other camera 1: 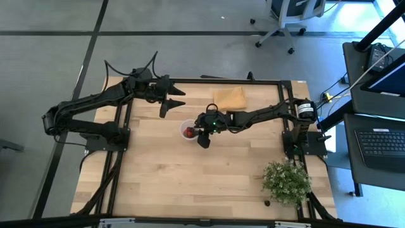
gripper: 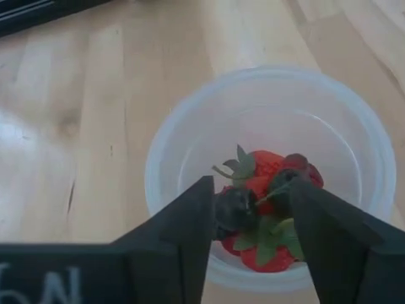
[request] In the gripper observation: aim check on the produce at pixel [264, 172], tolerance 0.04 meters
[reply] yes
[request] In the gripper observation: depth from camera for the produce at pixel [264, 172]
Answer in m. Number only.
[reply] 0.160
